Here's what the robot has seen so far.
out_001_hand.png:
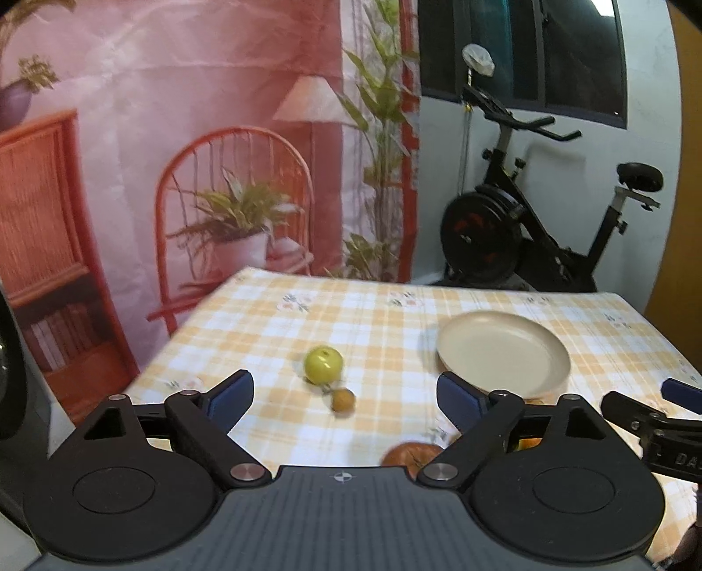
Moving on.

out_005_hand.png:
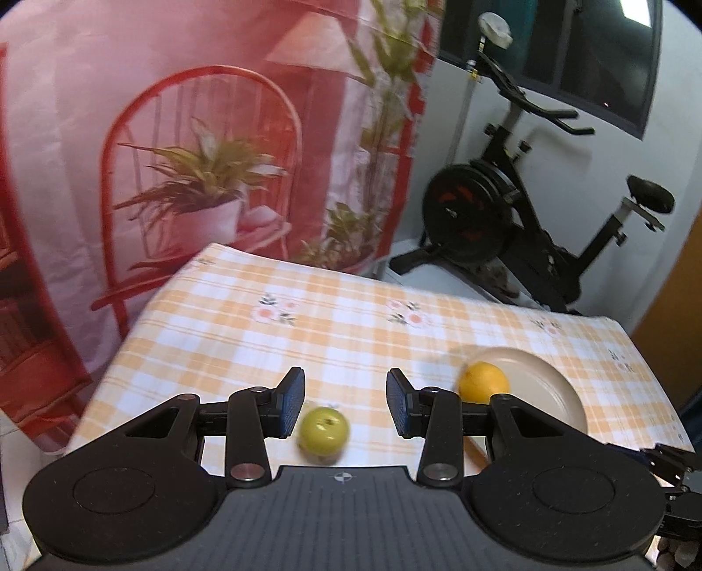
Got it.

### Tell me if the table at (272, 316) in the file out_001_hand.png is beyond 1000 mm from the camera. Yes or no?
No.

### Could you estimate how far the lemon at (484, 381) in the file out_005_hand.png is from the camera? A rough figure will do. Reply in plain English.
The lemon at (484, 381) in the file out_005_hand.png lies at roughly 326 mm from the camera.

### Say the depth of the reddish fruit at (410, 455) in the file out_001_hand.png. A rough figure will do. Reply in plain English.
The distance between the lens and the reddish fruit at (410, 455) in the file out_001_hand.png is 236 mm.

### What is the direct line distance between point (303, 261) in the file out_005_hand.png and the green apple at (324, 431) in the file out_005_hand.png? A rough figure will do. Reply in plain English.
A string stretched from point (303, 261) in the file out_005_hand.png to the green apple at (324, 431) in the file out_005_hand.png would measure 616 mm.

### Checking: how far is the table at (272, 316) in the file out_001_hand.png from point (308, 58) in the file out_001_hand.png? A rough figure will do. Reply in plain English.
distance from the table at (272, 316) in the file out_001_hand.png to point (308, 58) in the file out_001_hand.png is roughly 626 mm

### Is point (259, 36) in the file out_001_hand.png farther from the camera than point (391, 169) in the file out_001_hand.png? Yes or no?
No.

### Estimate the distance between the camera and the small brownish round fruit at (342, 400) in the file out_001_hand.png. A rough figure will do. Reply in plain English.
The camera sees the small brownish round fruit at (342, 400) in the file out_001_hand.png at a depth of 342 mm.

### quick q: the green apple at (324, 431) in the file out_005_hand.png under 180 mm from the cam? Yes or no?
No.

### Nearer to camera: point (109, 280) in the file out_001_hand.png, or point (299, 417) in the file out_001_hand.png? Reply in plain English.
Between point (109, 280) in the file out_001_hand.png and point (299, 417) in the file out_001_hand.png, the one that comes first in depth is point (299, 417) in the file out_001_hand.png.

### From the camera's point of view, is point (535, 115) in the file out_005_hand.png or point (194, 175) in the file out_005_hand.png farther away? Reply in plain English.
Of point (194, 175) in the file out_005_hand.png and point (535, 115) in the file out_005_hand.png, the more remote from the camera is point (535, 115) in the file out_005_hand.png.

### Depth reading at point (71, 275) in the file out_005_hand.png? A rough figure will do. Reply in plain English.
From the lens, point (71, 275) in the file out_005_hand.png is about 377 mm away.

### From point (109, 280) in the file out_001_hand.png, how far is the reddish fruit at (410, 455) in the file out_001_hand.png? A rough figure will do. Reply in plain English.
In the real scene, point (109, 280) in the file out_001_hand.png and the reddish fruit at (410, 455) in the file out_001_hand.png are separated by 592 mm, point to point.

